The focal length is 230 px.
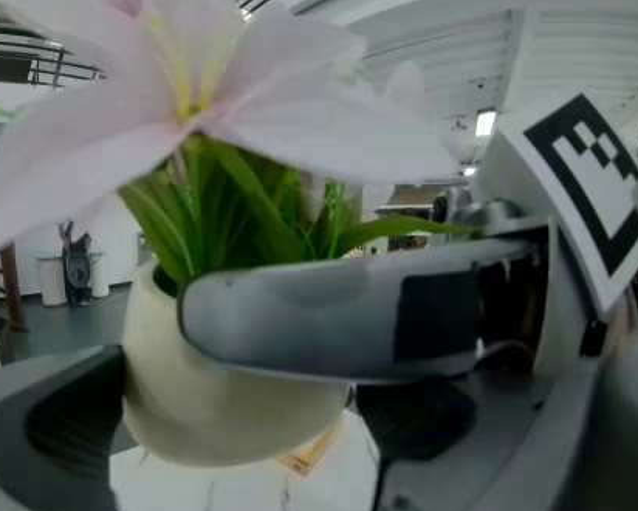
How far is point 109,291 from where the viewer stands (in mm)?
2733

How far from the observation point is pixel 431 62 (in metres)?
1.768

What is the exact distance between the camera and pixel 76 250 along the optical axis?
6.555ft

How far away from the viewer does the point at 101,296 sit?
8.246 feet

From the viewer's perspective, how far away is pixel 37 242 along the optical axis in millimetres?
1777

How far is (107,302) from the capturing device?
7.960 feet

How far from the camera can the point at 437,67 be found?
1829 millimetres
